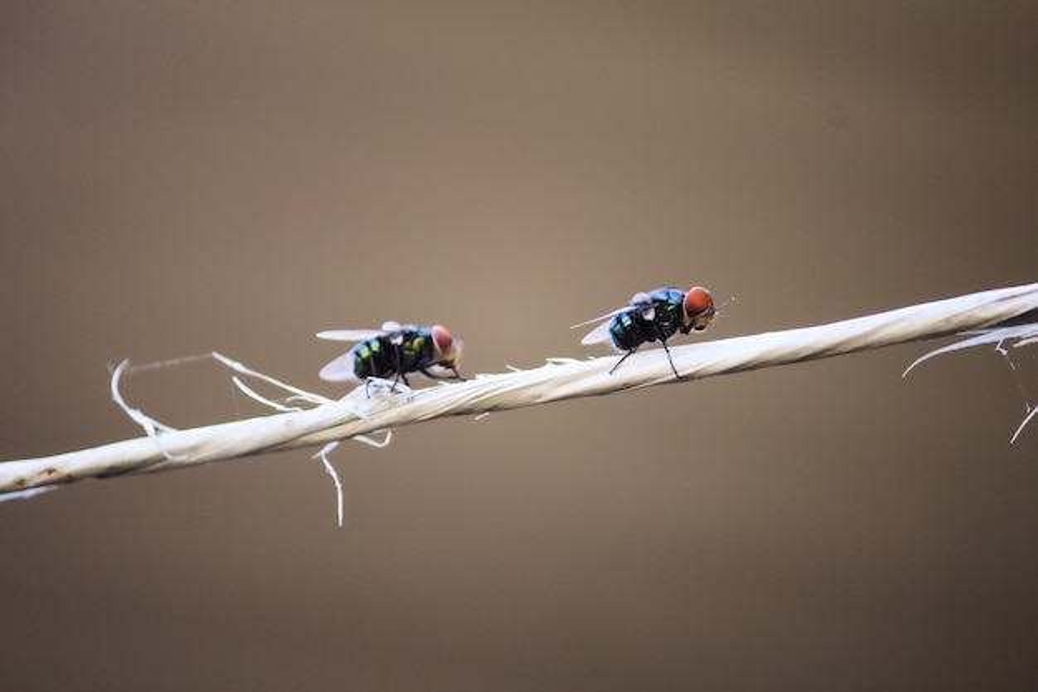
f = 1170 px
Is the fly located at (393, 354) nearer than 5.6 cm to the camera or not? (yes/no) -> No.
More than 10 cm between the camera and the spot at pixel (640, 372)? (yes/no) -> No.
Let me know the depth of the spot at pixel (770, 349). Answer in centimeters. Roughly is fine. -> 7 cm.
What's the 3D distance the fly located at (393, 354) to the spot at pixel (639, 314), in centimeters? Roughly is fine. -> 2 cm.
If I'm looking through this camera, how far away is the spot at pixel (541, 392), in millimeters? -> 67 mm.
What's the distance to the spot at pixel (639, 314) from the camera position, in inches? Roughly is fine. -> 3 in.
